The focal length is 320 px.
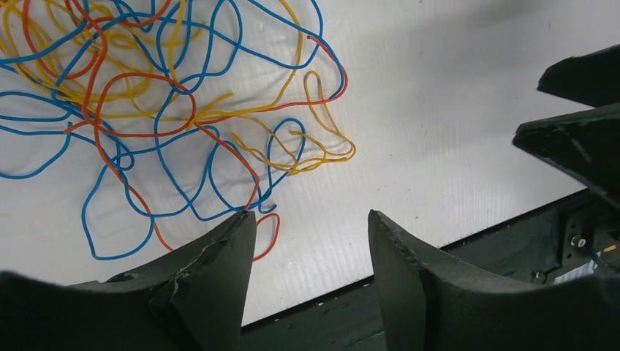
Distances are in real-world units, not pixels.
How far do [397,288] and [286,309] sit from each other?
0.662 ft

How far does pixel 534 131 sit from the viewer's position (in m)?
0.143

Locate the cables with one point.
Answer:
[157,110]

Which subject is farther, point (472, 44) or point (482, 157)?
point (482, 157)

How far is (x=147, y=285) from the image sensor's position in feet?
0.201

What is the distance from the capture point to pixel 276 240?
247 millimetres

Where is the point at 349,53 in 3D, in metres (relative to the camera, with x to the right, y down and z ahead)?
(0.025, -0.084, 0.214)

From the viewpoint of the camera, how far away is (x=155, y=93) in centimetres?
19.0

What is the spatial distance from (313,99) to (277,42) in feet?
0.142

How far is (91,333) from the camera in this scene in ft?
0.152

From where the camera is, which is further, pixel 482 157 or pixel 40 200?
pixel 482 157

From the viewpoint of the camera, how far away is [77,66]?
6.89 inches

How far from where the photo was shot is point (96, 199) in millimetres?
201

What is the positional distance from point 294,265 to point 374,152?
11.1 centimetres

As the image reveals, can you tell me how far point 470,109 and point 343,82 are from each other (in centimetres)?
11.3

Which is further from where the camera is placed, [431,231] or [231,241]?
[431,231]

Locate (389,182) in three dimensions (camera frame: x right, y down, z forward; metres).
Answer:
(0.062, 0.003, 0.257)

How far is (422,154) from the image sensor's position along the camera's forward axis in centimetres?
25.7
